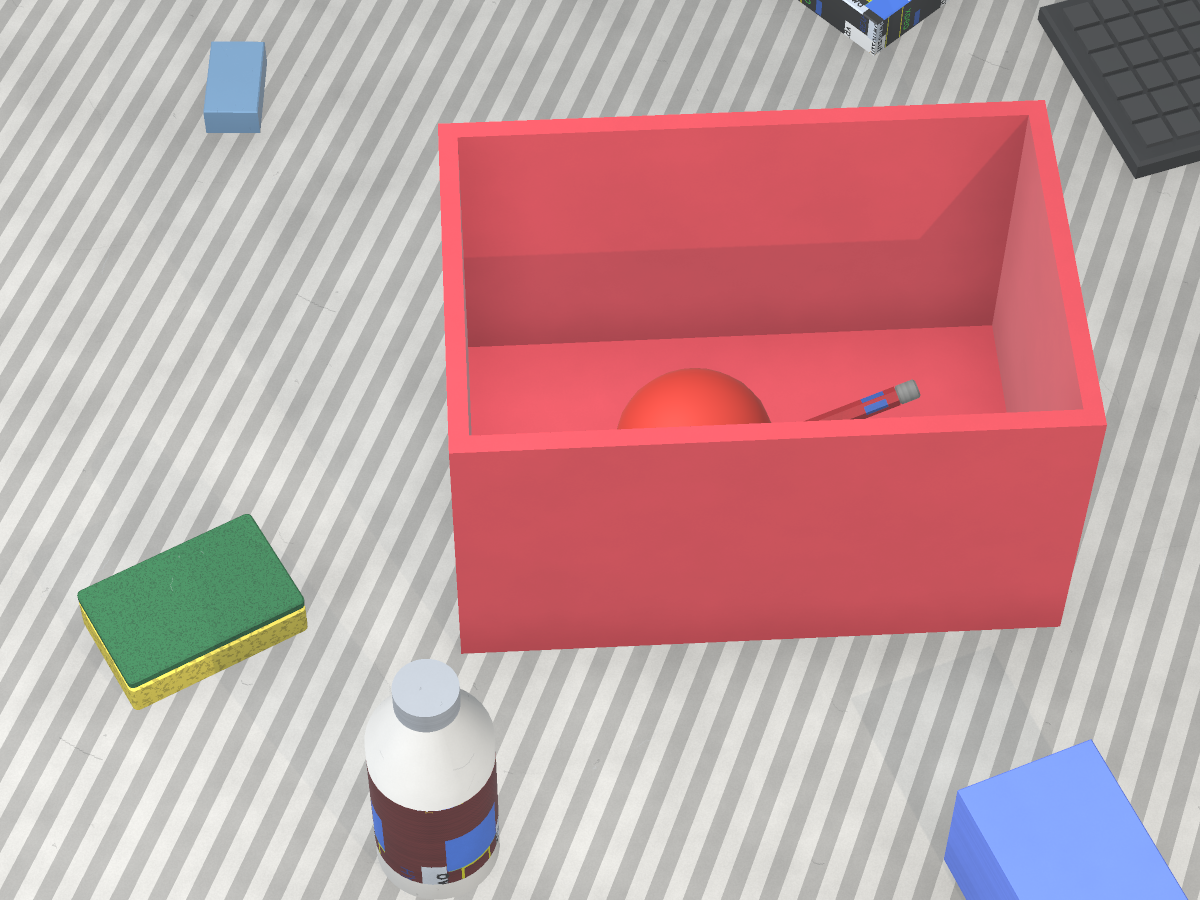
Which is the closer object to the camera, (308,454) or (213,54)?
(308,454)

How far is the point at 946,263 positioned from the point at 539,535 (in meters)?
0.295

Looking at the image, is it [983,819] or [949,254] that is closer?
[983,819]

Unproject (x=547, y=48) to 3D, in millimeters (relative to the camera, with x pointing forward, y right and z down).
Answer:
(1760, -30, -231)

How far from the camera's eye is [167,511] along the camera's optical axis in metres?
1.568

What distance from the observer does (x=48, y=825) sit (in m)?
1.460

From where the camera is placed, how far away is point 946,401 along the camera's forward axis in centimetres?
160.7

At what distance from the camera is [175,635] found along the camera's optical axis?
1.491m

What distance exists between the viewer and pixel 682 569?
146.8 cm

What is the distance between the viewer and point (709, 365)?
162.1cm

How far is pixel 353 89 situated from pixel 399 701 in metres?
0.516

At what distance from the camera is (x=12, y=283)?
1656 millimetres

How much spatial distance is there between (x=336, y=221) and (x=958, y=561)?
1.379ft

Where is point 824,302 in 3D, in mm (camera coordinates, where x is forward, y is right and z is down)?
(1614, 119, -78)

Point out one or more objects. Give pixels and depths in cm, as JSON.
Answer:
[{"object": "bottle", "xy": [433, 783], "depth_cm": 135.5}]

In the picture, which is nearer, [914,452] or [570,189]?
[914,452]

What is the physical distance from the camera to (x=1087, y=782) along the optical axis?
4.589 ft

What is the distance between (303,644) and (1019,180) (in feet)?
1.404
